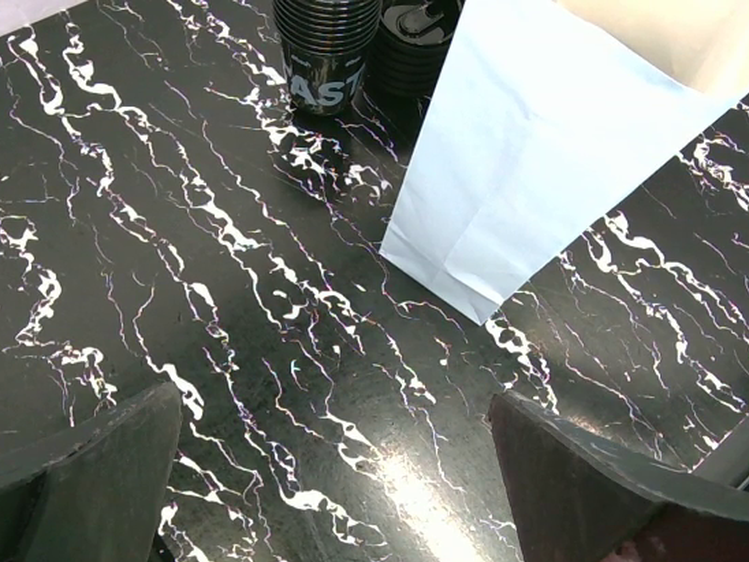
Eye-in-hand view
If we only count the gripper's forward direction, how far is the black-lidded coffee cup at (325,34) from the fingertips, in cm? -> 35.6cm
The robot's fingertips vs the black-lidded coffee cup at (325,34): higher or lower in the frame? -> lower
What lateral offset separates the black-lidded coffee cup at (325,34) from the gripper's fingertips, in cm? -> 1.5cm to the left
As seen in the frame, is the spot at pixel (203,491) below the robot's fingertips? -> yes
